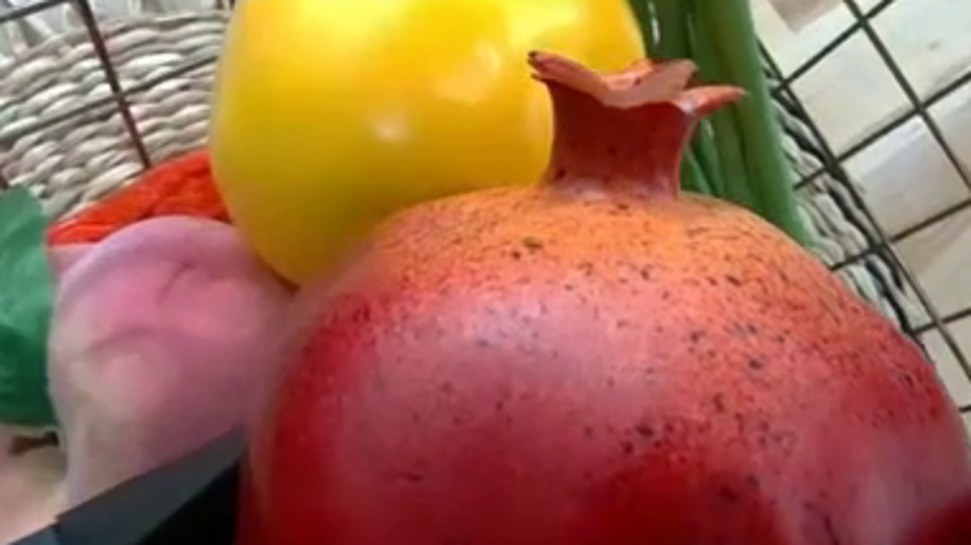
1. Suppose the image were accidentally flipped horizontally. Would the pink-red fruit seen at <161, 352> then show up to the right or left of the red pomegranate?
right
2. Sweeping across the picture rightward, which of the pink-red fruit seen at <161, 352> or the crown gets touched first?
the pink-red fruit
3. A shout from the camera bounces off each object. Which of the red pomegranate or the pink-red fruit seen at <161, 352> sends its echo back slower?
the pink-red fruit
